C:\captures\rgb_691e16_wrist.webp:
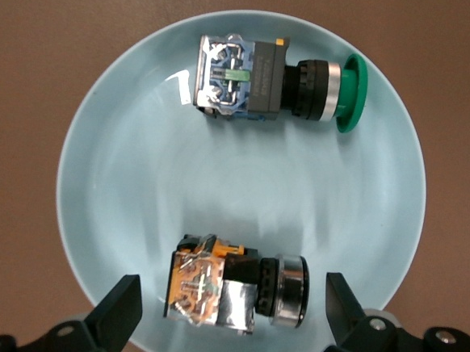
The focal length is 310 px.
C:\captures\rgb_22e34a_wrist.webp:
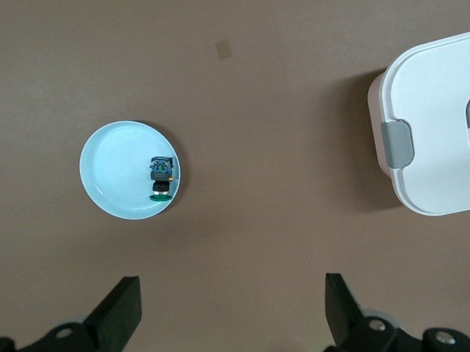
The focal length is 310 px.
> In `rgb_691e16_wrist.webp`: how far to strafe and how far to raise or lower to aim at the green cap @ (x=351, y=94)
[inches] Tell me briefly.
Slide 2.1 in right and 3.7 in up.
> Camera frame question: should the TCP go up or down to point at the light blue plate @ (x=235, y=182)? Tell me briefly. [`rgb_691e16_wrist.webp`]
Go up.
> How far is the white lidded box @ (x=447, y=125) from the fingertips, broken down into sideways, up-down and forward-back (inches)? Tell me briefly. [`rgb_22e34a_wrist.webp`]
10.4 in right, 3.5 in up and 10.1 in forward.
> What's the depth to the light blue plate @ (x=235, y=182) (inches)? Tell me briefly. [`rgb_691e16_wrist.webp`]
It's about 6.7 in away.
